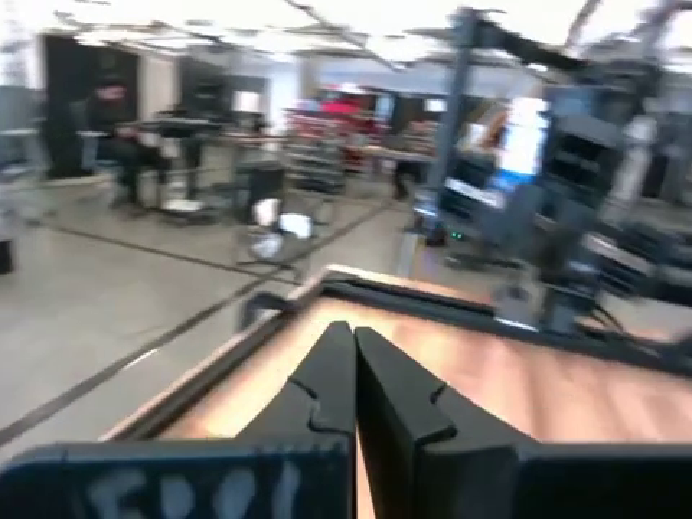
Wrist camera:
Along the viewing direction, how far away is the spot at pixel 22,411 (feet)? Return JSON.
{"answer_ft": 5.1}
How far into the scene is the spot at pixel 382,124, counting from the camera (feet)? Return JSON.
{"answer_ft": 16.1}
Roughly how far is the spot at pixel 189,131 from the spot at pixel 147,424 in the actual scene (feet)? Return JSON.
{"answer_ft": 13.4}
